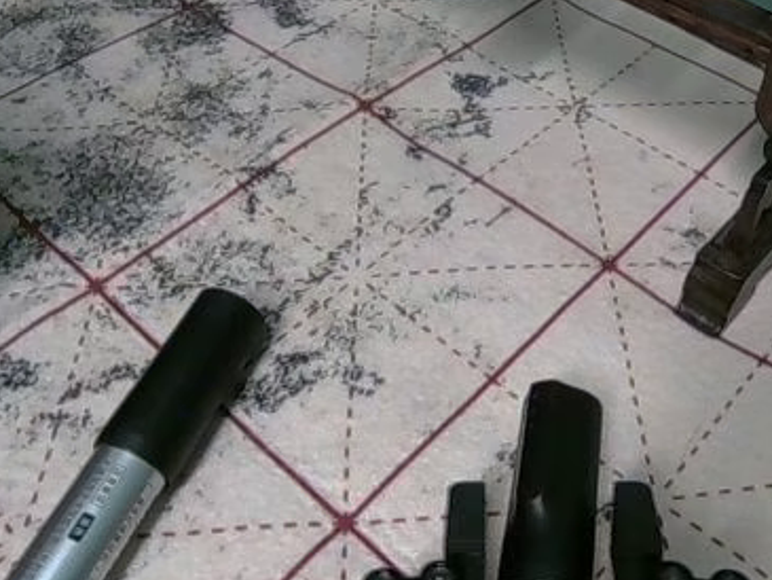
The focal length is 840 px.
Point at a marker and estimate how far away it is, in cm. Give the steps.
Pixel: (161, 426)
Edges: (49, 518), (114, 562)
Apparent span = √((114 − 49)² + (562 − 518)²) = 78 px
Actual span ≈ 1.6 cm
Depth = focal length × actual span / apparent span = 840 × 1.6 / 78 = 17.2 cm
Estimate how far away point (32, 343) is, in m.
0.22
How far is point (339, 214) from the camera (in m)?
0.25
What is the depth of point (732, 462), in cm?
20.0
